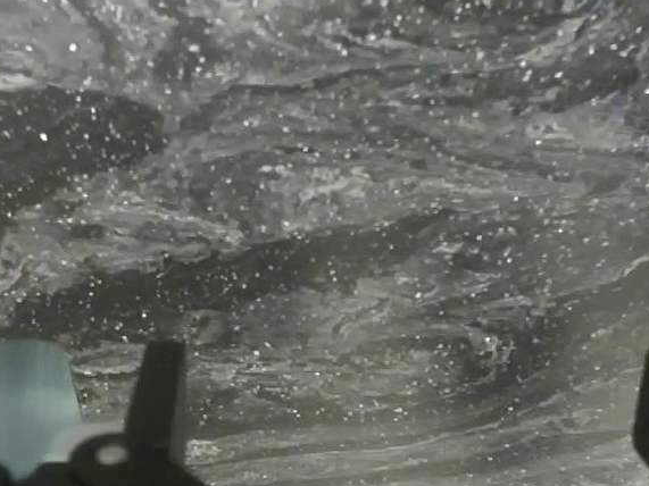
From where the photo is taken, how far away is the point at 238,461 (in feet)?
1.17

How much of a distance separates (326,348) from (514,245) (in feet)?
0.26

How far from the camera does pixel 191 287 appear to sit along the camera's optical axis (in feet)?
0.95

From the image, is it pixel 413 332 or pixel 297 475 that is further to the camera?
pixel 297 475

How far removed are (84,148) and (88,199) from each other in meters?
0.02

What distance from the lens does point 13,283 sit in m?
0.28

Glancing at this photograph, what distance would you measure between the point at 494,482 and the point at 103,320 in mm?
197

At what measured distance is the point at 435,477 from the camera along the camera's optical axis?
37.7 cm

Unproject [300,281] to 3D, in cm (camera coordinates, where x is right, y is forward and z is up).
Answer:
(-0.9, 29.3, -1.3)

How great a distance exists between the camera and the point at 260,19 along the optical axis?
0.752ft

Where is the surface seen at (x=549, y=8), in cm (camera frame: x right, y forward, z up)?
(6.1, 23.7, 6.4)

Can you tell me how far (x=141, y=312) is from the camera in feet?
0.97

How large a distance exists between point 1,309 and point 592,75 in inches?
8.21

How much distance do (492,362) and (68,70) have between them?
194 millimetres

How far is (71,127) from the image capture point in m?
0.24

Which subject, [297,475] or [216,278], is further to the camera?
[297,475]

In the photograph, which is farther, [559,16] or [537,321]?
[537,321]

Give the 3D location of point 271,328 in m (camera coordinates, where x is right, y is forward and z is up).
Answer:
(-0.020, 0.306, -0.032)

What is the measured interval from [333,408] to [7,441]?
135 millimetres

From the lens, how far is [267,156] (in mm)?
258

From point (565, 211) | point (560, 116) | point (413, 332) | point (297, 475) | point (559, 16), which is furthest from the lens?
point (297, 475)

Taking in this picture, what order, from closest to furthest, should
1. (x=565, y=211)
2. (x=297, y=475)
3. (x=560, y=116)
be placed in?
(x=560, y=116), (x=565, y=211), (x=297, y=475)

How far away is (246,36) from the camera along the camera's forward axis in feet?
0.76
